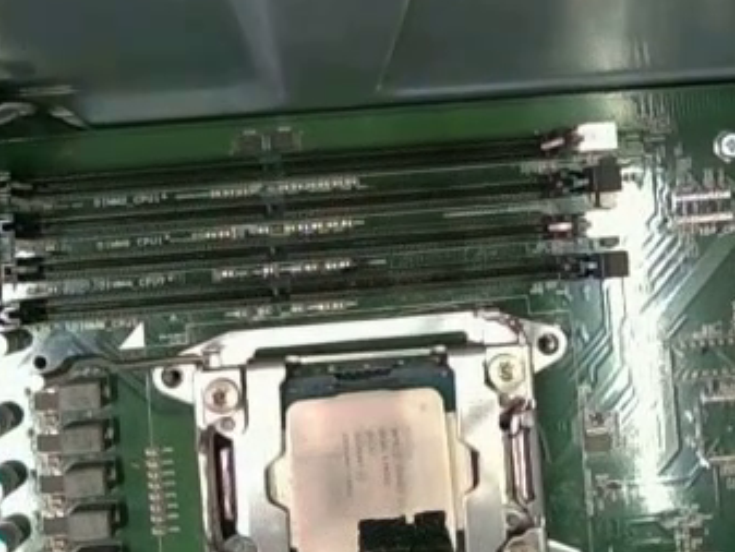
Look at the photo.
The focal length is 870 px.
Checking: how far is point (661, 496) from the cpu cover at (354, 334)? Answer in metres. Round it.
0.09 m.
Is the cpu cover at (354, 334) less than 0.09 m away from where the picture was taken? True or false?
False.
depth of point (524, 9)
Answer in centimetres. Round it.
14 cm.
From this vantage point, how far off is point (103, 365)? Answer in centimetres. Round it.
21 cm.
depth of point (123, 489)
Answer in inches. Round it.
8 in.
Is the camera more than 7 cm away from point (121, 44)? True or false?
True.
